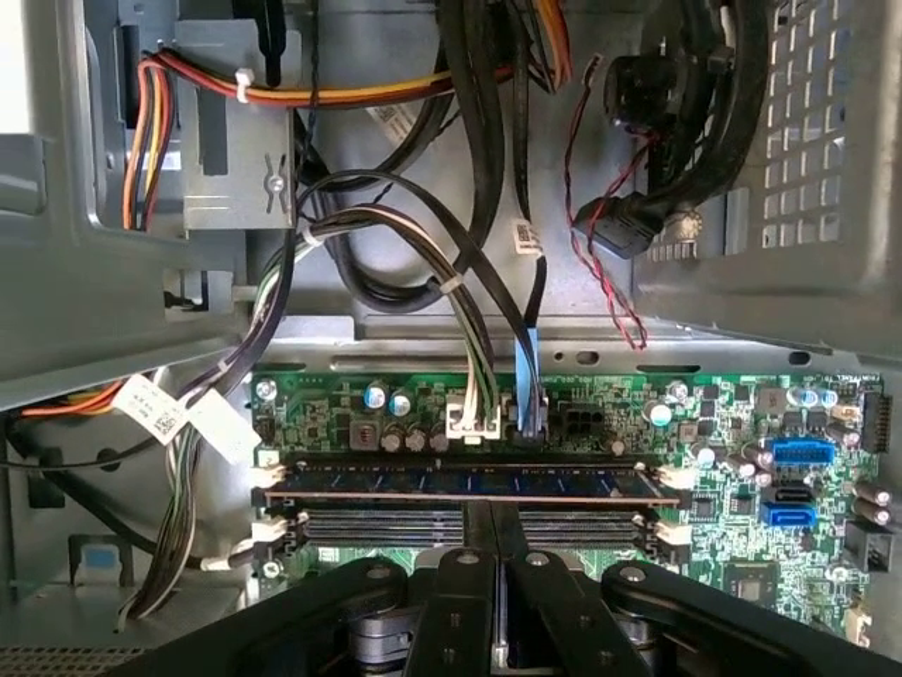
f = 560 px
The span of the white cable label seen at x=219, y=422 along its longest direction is 26 mm.
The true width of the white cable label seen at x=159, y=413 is 13 mm.
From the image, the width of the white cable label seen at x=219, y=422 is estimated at 14 mm.
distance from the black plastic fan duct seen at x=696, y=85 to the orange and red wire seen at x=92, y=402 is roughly 200 mm
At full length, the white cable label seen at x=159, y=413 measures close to 24 mm.
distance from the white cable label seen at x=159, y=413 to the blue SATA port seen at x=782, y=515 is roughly 229 mm
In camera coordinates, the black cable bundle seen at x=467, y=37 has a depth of 136 mm.
